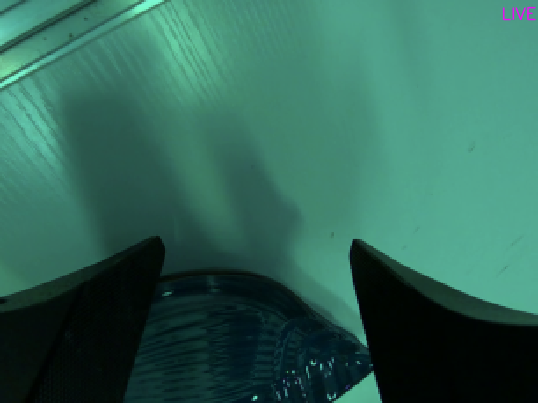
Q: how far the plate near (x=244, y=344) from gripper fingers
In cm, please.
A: 8 cm
